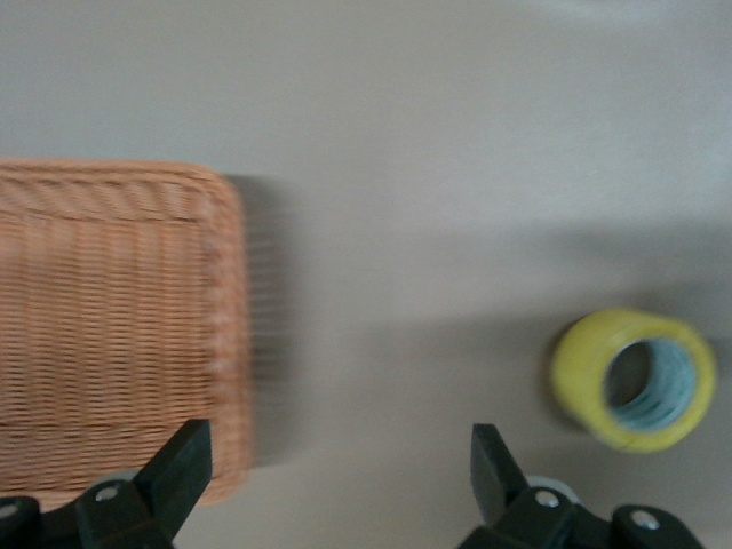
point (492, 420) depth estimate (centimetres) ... 39.7
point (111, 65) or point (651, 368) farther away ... point (651, 368)
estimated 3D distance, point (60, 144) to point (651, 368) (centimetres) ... 53.5
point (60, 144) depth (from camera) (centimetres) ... 34.7
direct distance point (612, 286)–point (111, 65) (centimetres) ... 45.4
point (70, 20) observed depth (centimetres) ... 33.8
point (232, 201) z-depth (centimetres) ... 29.9
